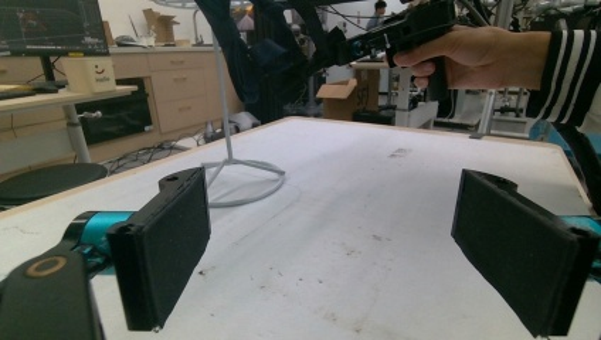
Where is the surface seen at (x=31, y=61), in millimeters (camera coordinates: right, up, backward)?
(-1694, 683, -1925)

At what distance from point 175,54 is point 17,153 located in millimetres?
1585

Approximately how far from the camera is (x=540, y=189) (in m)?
0.352

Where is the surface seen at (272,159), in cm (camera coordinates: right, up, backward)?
(-4.2, 1.6, -46.3)

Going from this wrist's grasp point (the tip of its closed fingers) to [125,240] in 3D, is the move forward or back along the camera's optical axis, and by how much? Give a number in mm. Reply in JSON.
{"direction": "back", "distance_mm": 55}

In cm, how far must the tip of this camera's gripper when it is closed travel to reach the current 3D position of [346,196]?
23.4

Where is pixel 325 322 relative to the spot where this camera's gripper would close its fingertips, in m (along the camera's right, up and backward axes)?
(0.005, -0.085, -0.073)

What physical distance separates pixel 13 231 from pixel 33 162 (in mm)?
1688

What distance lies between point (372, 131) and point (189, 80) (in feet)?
8.874

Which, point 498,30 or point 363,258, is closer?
point 363,258

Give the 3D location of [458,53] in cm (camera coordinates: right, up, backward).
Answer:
(16.5, 12.2, -31.9)

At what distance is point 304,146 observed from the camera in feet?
1.702

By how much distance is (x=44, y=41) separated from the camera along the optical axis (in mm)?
1473

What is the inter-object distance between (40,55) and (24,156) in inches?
19.71

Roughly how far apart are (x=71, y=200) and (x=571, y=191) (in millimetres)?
569

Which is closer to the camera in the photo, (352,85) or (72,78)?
(72,78)

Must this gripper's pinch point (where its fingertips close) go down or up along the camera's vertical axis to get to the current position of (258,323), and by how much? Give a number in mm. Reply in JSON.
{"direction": "down", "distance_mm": 86}

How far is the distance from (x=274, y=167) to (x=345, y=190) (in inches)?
4.27

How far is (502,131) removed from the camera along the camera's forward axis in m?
2.886

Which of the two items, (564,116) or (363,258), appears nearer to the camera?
(363,258)

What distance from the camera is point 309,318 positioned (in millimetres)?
190

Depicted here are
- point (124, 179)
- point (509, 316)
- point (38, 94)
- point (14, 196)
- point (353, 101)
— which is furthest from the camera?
point (353, 101)

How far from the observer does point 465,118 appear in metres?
3.206

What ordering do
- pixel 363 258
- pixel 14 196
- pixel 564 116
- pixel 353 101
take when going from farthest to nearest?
1. pixel 353 101
2. pixel 14 196
3. pixel 564 116
4. pixel 363 258

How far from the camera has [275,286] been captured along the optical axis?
0.215m

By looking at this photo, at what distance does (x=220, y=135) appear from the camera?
260.4cm

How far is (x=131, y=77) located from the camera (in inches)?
97.23
